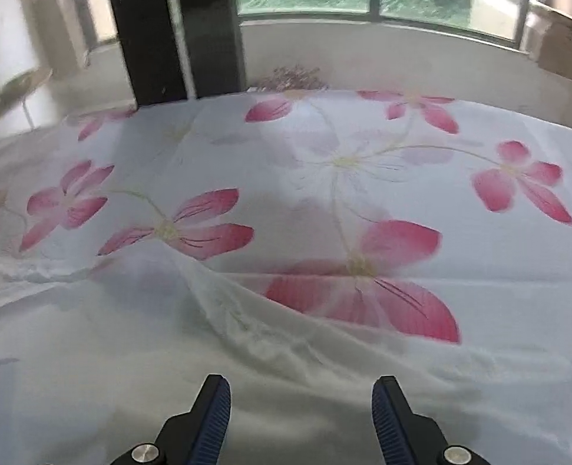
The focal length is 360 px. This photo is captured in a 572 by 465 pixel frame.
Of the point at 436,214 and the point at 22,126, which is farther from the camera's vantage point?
the point at 22,126

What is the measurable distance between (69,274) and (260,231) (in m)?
0.13

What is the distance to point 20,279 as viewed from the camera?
207 millimetres

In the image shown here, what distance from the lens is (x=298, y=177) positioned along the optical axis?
0.24m

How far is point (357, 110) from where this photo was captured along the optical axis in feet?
1.00

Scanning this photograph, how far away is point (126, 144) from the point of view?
311 millimetres

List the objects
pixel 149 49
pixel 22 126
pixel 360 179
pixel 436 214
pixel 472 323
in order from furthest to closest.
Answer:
pixel 22 126 > pixel 149 49 > pixel 360 179 > pixel 436 214 > pixel 472 323

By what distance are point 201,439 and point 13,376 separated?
0.485ft

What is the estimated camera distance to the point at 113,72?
5.344ft

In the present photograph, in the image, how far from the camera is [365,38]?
1.42 meters

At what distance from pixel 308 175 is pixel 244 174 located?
4.4cm

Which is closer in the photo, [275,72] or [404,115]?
[404,115]

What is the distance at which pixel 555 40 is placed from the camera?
3.733 feet

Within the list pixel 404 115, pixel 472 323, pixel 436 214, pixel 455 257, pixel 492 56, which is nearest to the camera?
pixel 472 323

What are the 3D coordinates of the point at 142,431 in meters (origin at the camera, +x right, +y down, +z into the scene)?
(-0.061, 0.080, 0.127)

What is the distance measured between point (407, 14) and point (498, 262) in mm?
1694

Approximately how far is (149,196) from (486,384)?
23.7 centimetres

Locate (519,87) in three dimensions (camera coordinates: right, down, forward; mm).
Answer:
(1070, -740, 1366)

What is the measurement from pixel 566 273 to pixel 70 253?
12.38 inches

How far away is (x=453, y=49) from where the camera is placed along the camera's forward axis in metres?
1.36

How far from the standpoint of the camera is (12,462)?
0.368 ft

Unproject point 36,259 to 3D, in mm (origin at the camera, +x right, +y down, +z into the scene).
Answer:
(-181, 11, 218)

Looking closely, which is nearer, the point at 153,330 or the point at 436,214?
the point at 153,330
